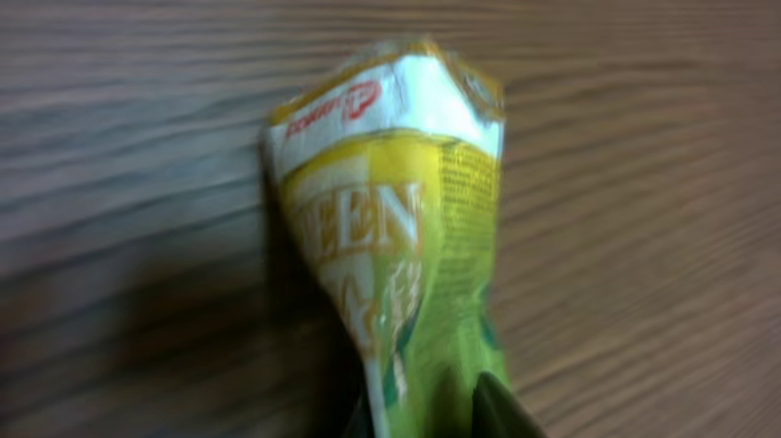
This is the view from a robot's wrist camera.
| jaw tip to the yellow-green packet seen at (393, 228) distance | 40 millimeters. |
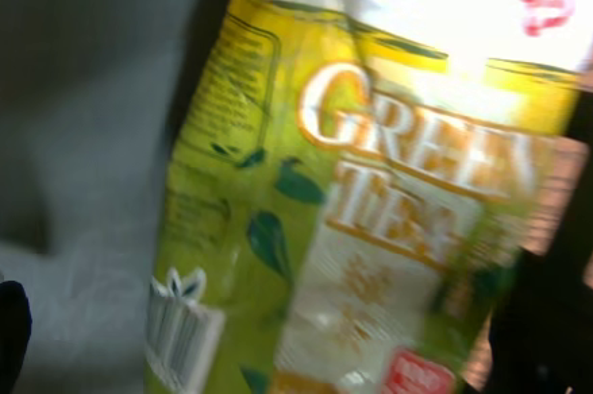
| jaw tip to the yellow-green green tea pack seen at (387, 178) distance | 41 millimeters. |
